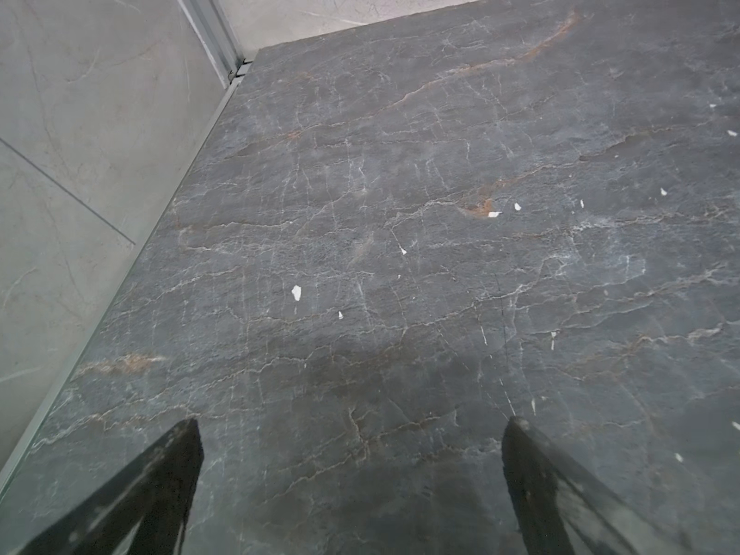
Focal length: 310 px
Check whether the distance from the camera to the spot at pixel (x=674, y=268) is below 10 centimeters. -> no
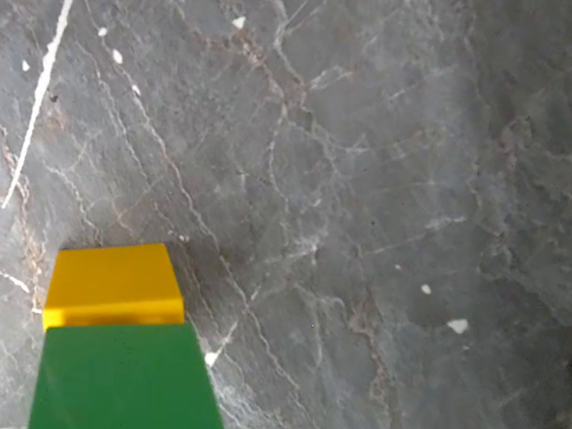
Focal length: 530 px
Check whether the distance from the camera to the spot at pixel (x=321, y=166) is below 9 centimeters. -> no
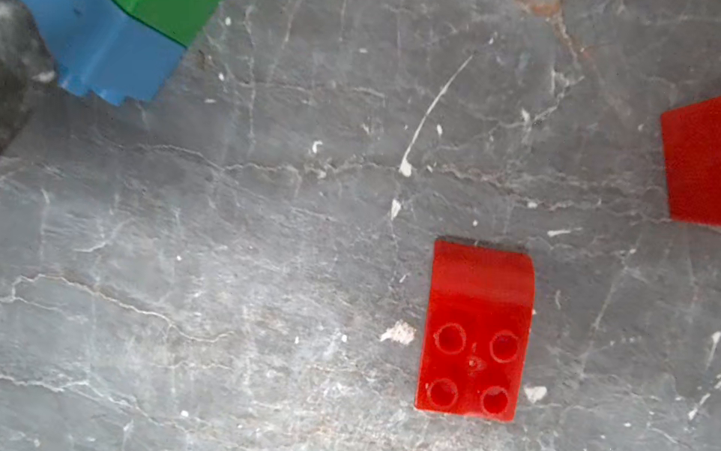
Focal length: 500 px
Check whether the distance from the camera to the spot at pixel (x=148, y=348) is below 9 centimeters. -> no
